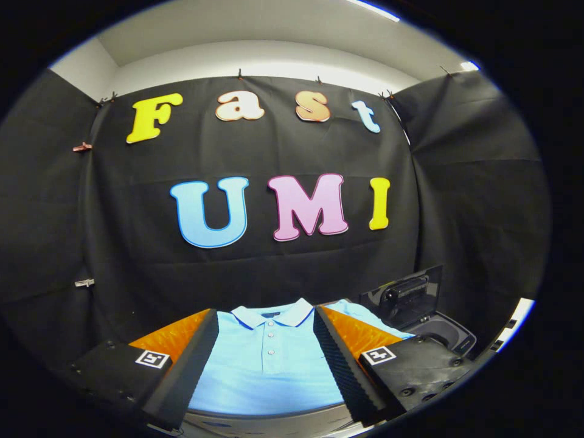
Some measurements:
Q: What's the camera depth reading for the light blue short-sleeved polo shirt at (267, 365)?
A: approximately 20.3 centimetres
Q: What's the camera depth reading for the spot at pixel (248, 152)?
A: approximately 80.1 centimetres
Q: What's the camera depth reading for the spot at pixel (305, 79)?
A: approximately 91.1 centimetres
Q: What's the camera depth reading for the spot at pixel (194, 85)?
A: approximately 71.0 centimetres
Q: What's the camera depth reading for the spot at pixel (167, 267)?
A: approximately 68.5 centimetres
